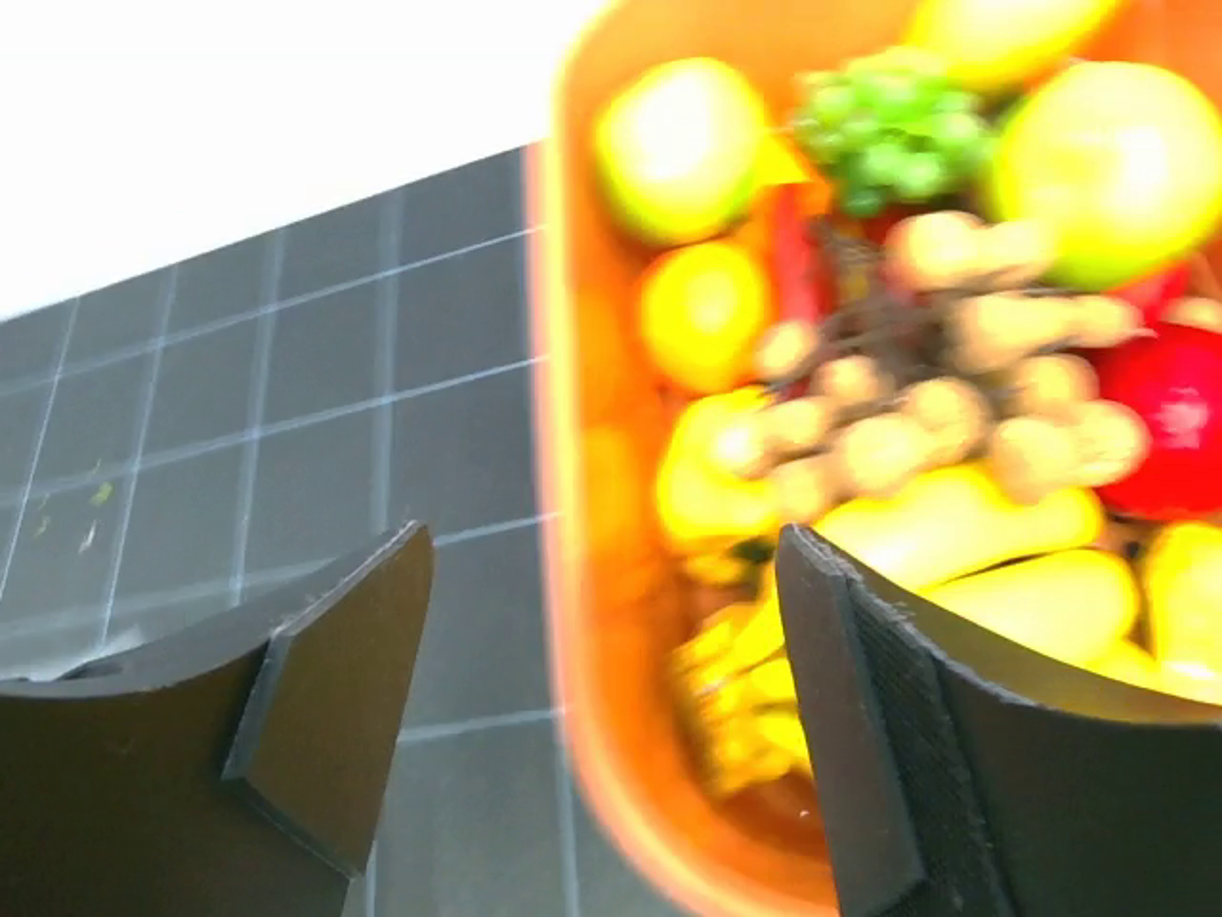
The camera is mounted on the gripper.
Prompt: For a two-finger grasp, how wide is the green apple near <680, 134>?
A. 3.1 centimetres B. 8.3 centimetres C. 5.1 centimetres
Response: B

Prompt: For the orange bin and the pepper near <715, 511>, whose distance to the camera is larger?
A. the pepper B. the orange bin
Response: A

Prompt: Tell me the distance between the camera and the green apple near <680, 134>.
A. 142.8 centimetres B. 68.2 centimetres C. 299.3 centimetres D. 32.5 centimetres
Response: D

